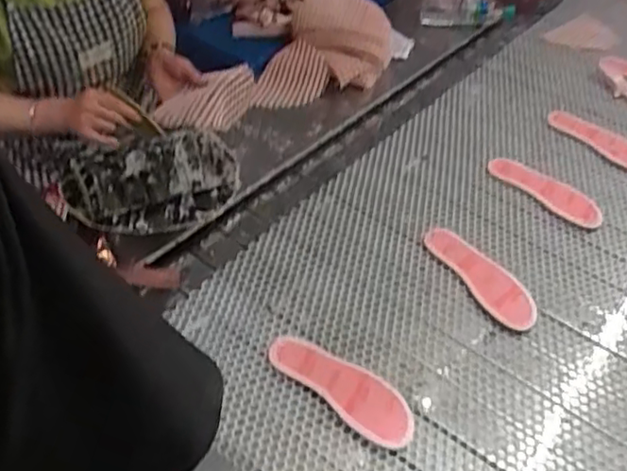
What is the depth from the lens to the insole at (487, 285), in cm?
101.3
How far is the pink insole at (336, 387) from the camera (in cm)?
86.9
